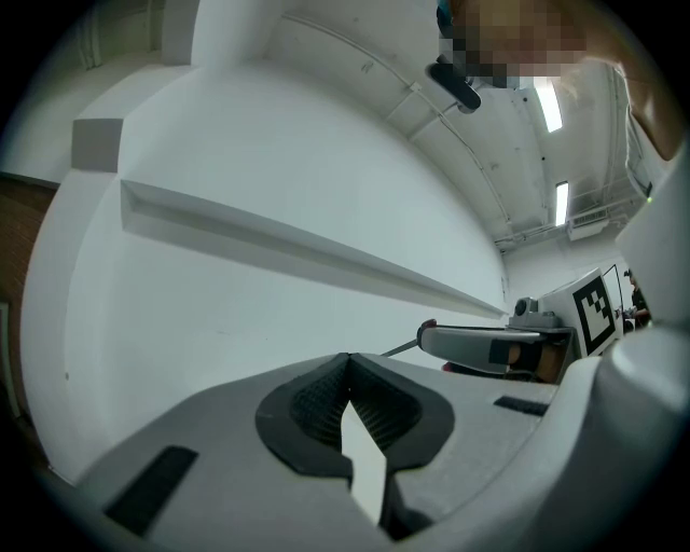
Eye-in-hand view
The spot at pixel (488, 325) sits 210.5 cm from the camera.
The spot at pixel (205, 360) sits 47.1 cm from the camera.
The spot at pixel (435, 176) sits 161.0 cm from the camera.
